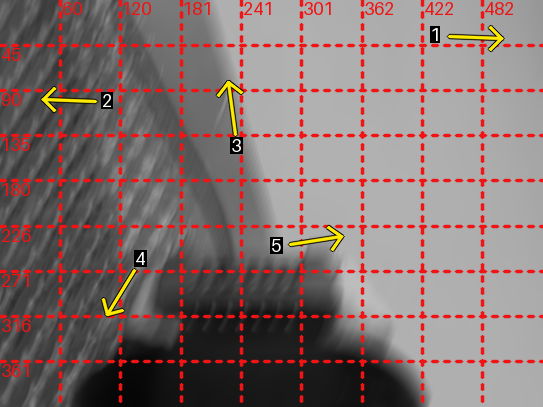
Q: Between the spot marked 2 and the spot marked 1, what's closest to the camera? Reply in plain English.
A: Of the spot marked 2 and the spot marked 1, the camera is closer to the spot marked 2.
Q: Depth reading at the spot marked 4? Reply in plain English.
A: From where the picture was taken, the spot marked 4 is about 31.5 centimeters away.
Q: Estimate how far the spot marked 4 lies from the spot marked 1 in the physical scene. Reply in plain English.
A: The estimated distance from the spot marked 4 to the spot marked 1 is 35.6 centimeters.
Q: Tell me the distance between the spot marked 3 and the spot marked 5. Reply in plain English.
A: The real-world distance between the spot marked 3 and the spot marked 5 is approximately 13.5 centimeters.
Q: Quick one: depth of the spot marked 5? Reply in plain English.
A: The z-distance from the camera to the spot marked 5 is 37.1 centimeters.
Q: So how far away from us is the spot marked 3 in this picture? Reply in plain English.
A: Looking through the camera, the spot marked 3 is about 35.1 centimeters away.
